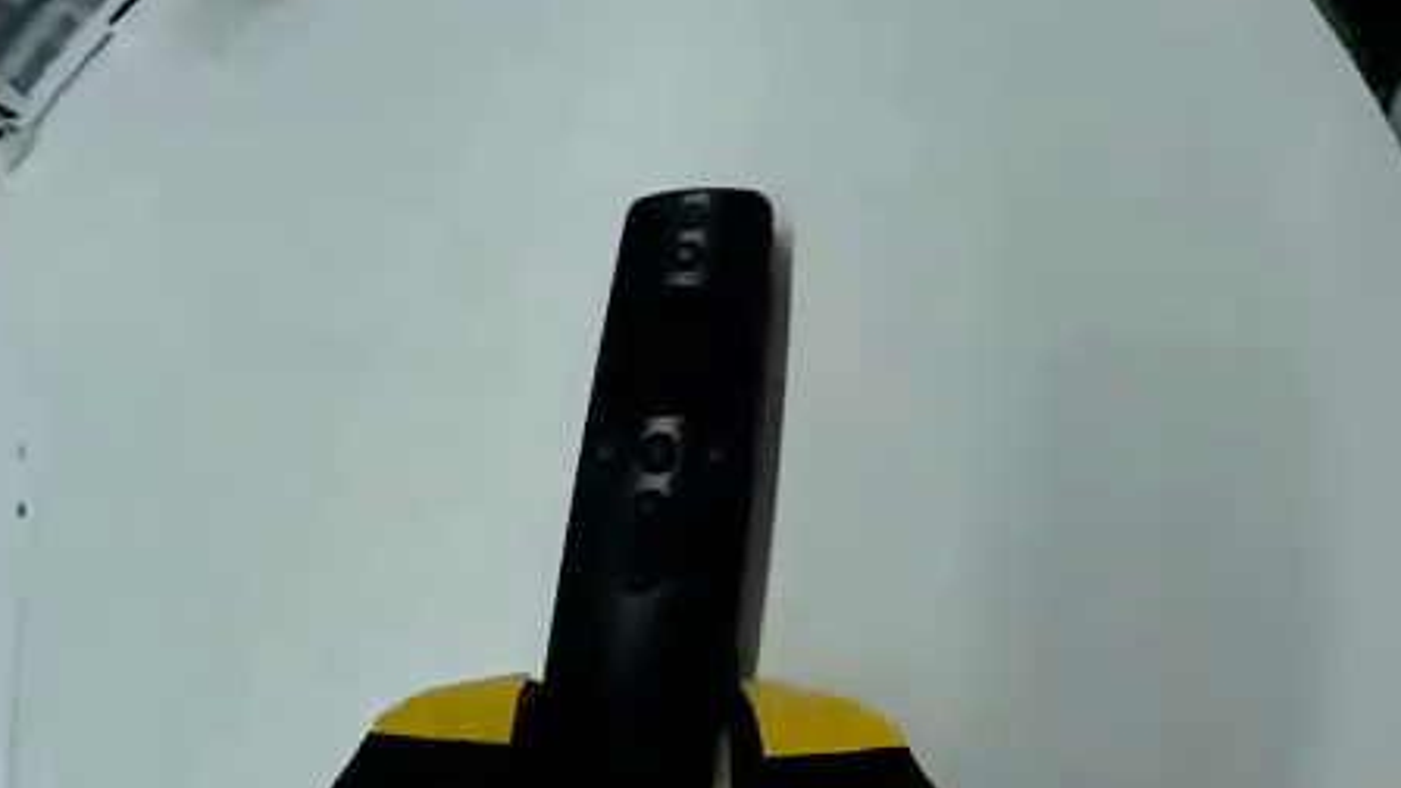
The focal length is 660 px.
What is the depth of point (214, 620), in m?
0.16
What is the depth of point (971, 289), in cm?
14.6
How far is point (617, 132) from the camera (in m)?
0.19
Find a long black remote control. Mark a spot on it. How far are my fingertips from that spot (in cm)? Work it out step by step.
Where the fingertips would meet: at (631, 607), depth ≈ 12.4 cm
Long black remote control: at (627, 711), depth ≈ 10.5 cm
Forward = object depth - fingertip depth = 10.5 - 12.4 = -1.9 cm
Right of the fingertips ≈ -0.1 cm
Down from the fingertips ≈ 1.3 cm
Distance = √(forward² + right² + down²) = √((-1.9)² + (-0.1)² + 1.3²) = 2.3 cm
